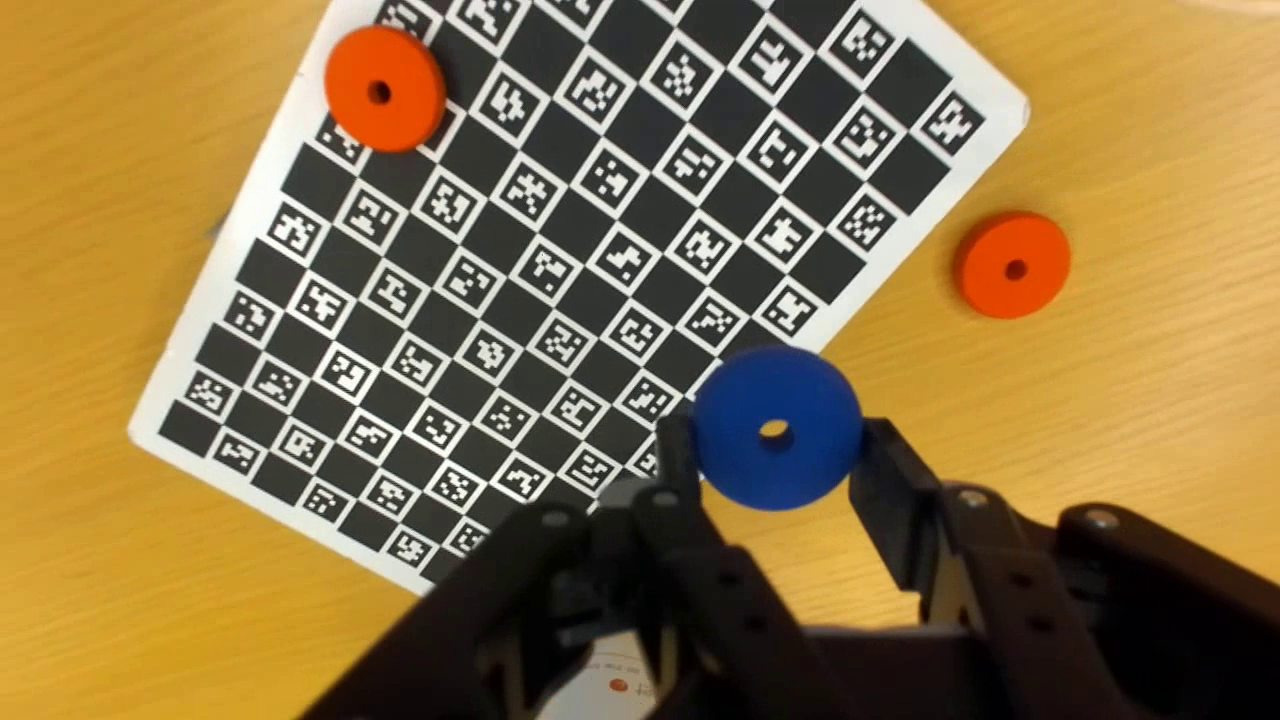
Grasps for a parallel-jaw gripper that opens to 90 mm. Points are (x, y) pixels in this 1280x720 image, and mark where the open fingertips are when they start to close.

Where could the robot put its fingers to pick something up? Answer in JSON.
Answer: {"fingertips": [[949, 327], [1066, 189]]}

